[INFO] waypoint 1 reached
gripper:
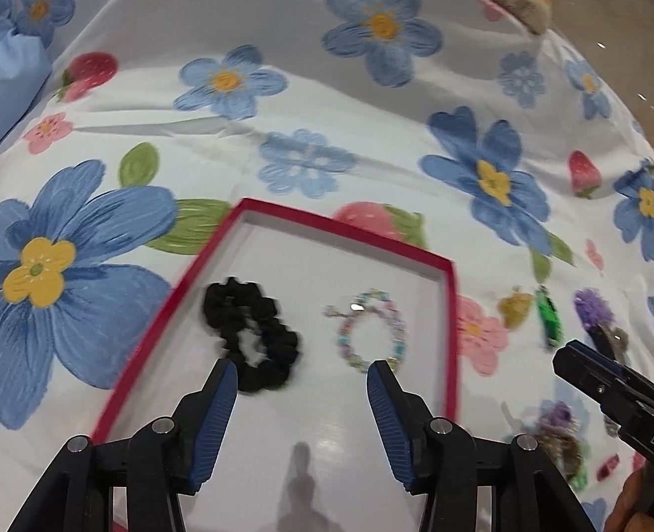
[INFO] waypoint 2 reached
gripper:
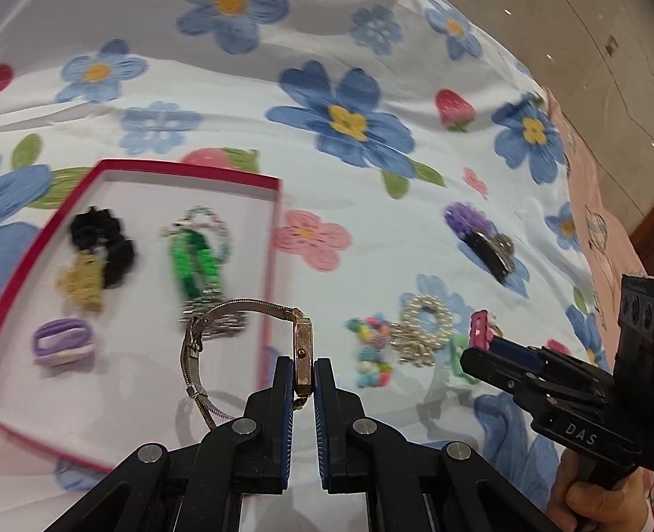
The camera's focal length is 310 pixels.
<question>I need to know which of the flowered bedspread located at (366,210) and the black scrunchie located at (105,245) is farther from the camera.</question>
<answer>The flowered bedspread.</answer>
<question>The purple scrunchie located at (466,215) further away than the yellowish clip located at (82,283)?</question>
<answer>Yep.</answer>
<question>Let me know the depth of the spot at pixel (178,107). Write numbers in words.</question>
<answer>Three hundred fifty-four millimetres.</answer>
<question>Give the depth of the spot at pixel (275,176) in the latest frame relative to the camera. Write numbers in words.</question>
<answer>Three hundred forty-five millimetres.</answer>
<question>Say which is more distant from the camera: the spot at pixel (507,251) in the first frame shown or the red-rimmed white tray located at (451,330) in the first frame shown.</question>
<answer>The spot at pixel (507,251) in the first frame shown.</answer>
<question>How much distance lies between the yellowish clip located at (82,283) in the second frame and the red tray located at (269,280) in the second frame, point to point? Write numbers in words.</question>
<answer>One hundred fifty millimetres.</answer>
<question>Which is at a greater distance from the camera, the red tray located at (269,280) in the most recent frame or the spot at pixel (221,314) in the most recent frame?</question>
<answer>The red tray located at (269,280) in the most recent frame.</answer>
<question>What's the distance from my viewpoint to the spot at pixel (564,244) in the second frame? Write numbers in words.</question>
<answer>Five hundred sixty-nine millimetres.</answer>
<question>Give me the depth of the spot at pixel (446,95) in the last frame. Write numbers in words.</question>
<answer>Five hundred seventy-two millimetres.</answer>
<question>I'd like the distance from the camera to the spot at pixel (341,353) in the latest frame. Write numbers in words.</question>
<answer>Two hundred thirty-one millimetres.</answer>
